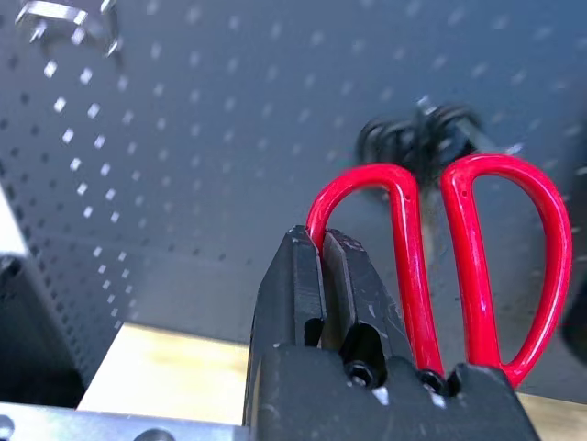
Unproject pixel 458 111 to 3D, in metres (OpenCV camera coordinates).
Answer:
(0.103, -0.069, 0.220)

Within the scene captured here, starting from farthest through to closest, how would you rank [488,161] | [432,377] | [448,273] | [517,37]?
[448,273] > [517,37] > [488,161] > [432,377]

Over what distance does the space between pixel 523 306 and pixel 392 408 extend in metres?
0.348

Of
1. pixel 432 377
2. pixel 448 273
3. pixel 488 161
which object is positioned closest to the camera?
pixel 432 377

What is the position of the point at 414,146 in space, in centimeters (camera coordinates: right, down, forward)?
(7.7, -4.8, 22.3)

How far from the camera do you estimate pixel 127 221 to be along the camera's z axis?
325 millimetres

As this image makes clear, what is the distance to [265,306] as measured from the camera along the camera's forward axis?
0.084 metres

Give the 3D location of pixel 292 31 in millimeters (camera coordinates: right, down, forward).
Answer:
(1, -111, 209)

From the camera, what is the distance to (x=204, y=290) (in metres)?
0.373

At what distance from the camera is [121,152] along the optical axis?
0.914 ft

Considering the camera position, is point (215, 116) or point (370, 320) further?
point (215, 116)

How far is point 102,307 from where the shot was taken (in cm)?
41.5

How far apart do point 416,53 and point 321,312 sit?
18.7 centimetres

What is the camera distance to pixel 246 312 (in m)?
0.388

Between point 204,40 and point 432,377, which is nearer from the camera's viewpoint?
point 432,377

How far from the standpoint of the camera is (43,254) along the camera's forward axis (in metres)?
0.369

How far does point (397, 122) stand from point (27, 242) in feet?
1.198

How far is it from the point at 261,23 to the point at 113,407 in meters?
0.371

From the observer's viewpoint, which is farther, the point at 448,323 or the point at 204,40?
the point at 448,323

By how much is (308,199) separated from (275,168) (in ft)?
0.119

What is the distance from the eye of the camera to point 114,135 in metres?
0.269

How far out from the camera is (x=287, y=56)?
21.8 cm

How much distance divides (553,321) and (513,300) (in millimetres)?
256
